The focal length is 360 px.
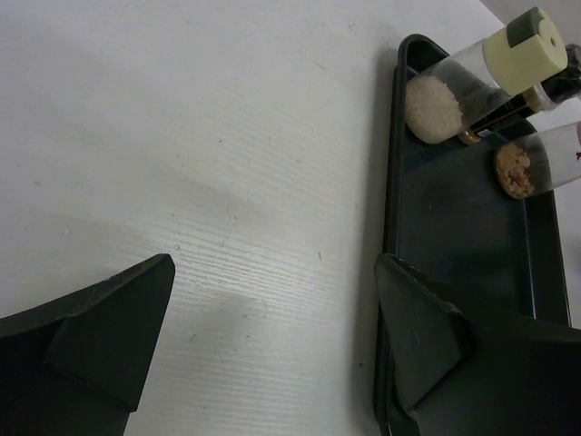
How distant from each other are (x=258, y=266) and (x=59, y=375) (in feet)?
0.432

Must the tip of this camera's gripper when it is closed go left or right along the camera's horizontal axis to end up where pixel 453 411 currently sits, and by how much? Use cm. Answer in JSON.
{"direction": "right", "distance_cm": 4.4}

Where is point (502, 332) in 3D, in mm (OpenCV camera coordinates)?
(40, 20, 64)

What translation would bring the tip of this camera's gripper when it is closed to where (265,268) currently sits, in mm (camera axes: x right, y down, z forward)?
(-6, 9, 55)

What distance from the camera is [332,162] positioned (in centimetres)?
25.3

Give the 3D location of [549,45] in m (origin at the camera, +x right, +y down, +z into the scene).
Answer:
(0.177, -0.118, 0.233)

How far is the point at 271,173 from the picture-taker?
0.223 m

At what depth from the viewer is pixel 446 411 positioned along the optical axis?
84 millimetres

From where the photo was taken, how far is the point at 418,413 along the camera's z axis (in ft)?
0.331

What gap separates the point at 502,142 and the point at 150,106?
0.385 meters

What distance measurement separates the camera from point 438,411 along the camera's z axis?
8.8 cm

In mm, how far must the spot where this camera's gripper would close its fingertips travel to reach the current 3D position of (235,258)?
52

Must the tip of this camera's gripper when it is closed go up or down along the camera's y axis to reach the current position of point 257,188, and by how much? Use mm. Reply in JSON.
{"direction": "up", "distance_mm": 38}

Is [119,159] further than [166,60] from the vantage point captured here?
No

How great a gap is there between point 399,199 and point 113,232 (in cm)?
18.6

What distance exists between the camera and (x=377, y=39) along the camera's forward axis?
12.64 inches

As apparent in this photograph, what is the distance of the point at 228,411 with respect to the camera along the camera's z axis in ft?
0.573

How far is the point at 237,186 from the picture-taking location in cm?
20.8

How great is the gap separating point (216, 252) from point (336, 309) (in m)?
0.086

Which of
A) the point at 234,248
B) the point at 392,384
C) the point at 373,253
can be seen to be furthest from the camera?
the point at 373,253

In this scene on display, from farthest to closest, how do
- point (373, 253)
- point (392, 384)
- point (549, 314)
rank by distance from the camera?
1. point (549, 314)
2. point (373, 253)
3. point (392, 384)

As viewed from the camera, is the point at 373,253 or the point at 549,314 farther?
the point at 549,314

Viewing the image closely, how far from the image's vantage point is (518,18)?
9.35 inches

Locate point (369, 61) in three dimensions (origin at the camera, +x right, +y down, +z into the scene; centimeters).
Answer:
(7.5, -14.1, 30.6)

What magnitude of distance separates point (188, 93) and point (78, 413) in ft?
0.567

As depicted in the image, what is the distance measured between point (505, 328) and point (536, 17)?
260mm

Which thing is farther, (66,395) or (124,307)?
(124,307)
